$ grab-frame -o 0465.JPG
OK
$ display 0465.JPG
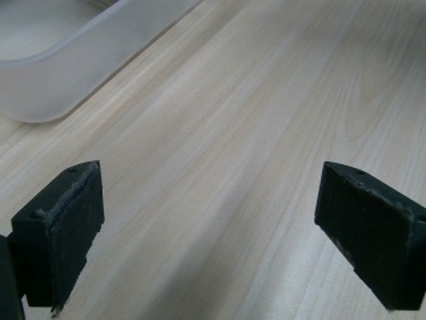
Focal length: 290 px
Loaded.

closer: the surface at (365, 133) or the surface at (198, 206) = surface at (198, 206)
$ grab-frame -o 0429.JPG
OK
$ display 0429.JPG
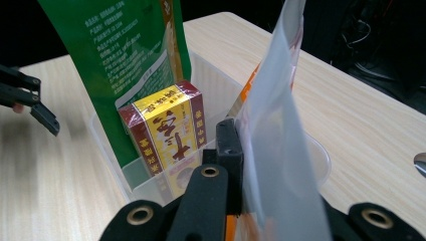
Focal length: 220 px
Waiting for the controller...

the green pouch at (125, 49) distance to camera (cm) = 13.8
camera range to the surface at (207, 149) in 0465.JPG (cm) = 16.6
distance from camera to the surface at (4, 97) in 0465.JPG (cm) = 12.0
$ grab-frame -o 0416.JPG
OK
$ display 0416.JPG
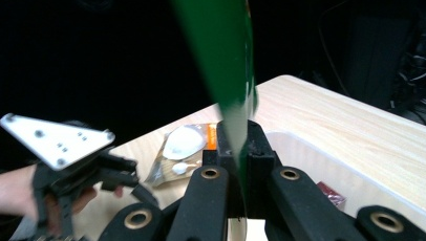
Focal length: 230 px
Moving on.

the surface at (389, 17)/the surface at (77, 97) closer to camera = surface at (77, 97)
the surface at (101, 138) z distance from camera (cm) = 24.4
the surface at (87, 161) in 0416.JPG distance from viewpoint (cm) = 25.9
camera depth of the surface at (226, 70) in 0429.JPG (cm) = 40.3
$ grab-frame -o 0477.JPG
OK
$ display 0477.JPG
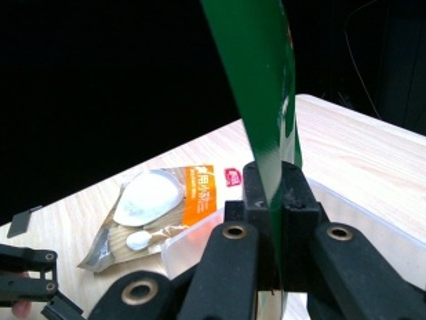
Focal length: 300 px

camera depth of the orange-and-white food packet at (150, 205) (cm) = 35.6
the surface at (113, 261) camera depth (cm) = 31.2
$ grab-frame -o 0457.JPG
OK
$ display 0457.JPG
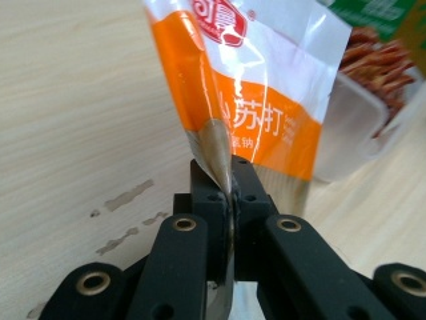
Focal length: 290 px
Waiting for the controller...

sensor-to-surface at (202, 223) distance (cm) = 7.3
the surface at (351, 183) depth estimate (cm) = 28.0
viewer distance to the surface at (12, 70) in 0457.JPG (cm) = 23.6
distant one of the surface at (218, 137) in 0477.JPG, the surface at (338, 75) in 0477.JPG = surface at (338, 75) in 0477.JPG
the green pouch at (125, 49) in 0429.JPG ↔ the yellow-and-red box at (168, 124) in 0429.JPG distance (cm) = 5.7
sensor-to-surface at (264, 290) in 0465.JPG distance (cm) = 13.4
